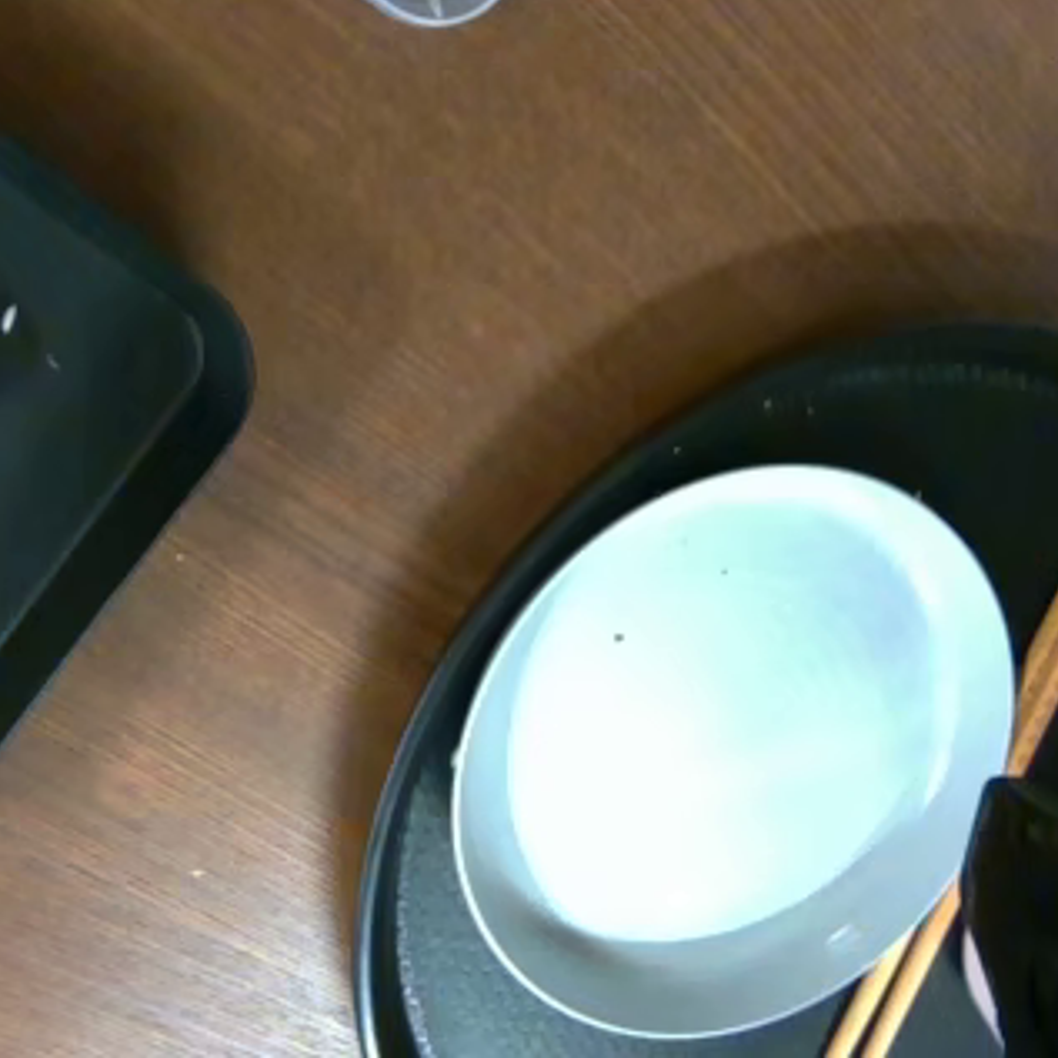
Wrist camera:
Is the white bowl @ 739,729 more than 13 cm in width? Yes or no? yes
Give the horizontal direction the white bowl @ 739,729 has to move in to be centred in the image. left
